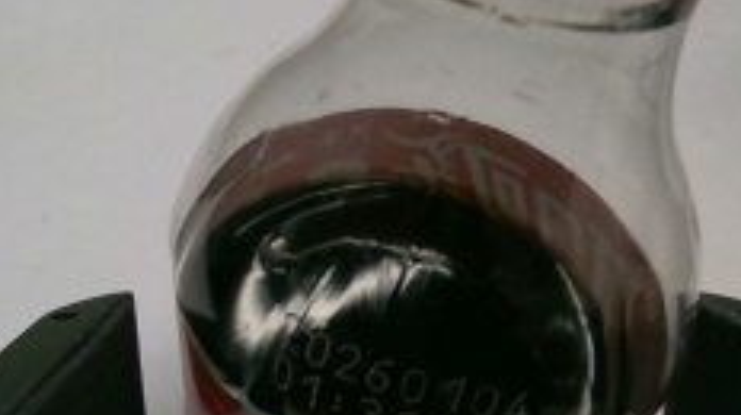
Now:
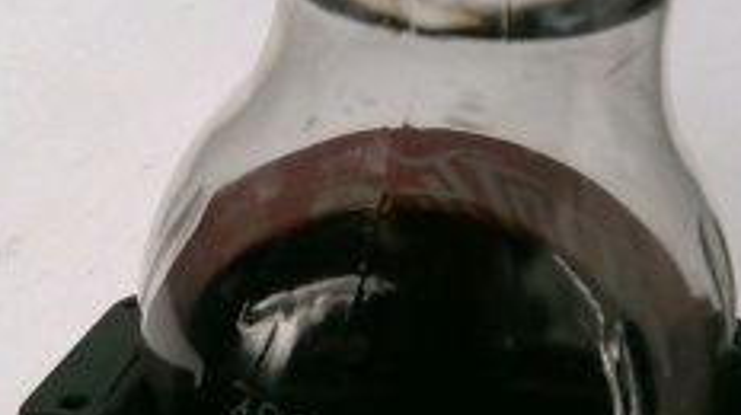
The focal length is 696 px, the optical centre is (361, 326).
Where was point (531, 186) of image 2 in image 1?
moved
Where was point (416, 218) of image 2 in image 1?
moved
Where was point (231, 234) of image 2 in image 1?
moved
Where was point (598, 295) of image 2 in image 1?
moved
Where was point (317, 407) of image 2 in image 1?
moved
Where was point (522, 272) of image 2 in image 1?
moved
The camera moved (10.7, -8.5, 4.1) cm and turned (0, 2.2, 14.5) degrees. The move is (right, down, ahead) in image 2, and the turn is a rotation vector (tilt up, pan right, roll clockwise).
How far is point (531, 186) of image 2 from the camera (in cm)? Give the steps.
Same point in image 1: it moved, so can't triangulate
Depth ≈ 6.7 cm
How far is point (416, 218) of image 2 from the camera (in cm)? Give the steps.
Same point in image 1: it moved, so can't triangulate
Depth ≈ 6.6 cm
